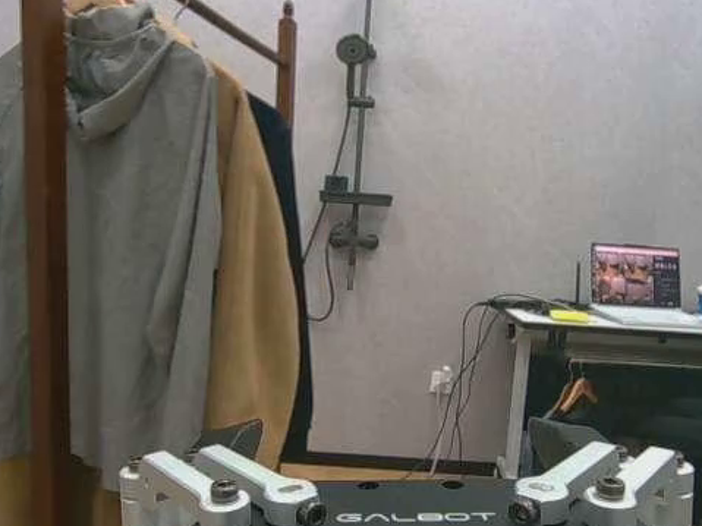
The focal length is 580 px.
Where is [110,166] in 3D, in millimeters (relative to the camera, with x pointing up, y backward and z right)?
(137, -838, -341)

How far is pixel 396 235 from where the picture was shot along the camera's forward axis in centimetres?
233.7

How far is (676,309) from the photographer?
2.100m

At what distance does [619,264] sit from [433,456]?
106.7cm

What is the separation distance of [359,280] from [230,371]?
1561 millimetres

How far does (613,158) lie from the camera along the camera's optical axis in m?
2.287

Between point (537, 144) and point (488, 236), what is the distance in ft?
1.337

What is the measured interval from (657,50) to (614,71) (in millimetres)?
180

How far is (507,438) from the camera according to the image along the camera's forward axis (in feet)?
7.183

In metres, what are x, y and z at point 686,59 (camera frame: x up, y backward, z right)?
(0.795, -2.253, 1.309)

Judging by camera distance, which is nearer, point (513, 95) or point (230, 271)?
point (230, 271)

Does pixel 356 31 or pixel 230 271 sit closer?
pixel 230 271

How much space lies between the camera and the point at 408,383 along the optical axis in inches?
93.24

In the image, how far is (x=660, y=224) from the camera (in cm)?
229.4

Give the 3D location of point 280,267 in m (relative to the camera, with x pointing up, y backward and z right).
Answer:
(-0.007, -0.892, -0.107)

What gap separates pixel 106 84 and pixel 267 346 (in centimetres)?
43.3

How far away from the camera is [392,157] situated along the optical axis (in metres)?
2.320

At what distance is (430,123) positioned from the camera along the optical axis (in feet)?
7.569

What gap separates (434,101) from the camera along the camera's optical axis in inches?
90.61

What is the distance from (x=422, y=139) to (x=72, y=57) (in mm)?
1624

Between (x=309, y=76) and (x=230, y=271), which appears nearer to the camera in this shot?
(x=230, y=271)
